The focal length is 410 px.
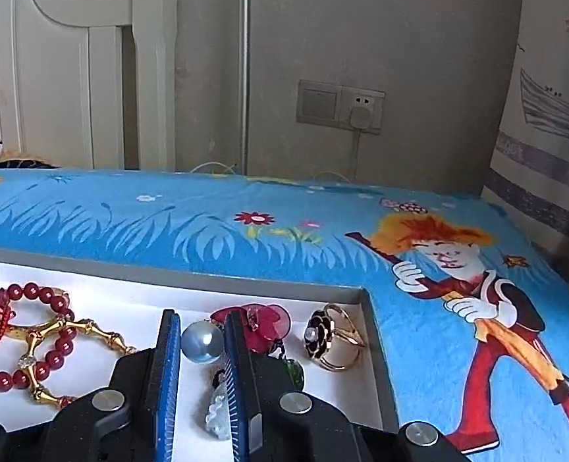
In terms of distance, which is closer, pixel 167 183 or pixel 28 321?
pixel 28 321

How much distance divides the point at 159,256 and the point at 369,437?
0.945ft

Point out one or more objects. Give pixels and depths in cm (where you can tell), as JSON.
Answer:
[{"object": "dark red bead bracelet", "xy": [41, 337]}, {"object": "shallow white tray", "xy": [134, 268], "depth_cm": 25.8}, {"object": "gold bamboo-link bracelet", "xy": [88, 327]}, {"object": "blue cartoon-print bedsheet", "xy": [527, 449]}]

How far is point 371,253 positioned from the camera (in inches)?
14.72

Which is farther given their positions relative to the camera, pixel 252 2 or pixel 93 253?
pixel 252 2

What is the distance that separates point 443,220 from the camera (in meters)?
0.468

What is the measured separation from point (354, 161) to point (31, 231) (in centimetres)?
63.4

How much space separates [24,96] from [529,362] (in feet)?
3.557

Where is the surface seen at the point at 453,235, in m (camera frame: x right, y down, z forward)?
(0.192, 0.005, 0.432)

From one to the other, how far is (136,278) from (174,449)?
0.415 ft

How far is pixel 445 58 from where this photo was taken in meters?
0.708

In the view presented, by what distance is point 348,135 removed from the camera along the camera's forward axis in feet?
2.632

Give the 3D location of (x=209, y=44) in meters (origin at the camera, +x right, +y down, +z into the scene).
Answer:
(-0.141, -0.383, 0.763)

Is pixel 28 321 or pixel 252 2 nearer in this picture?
pixel 28 321

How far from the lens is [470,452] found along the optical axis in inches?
7.25

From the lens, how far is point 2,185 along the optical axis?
16.26 inches

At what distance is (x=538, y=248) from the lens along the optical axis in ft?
1.563

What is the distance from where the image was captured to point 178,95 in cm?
81.6
